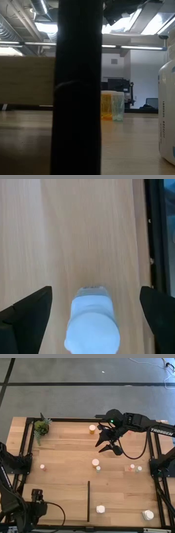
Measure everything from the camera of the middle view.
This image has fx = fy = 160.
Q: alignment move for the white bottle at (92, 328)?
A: Left by 2 millimeters, down by 25 millimeters.
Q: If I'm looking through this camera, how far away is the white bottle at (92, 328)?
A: About 114 millimeters.
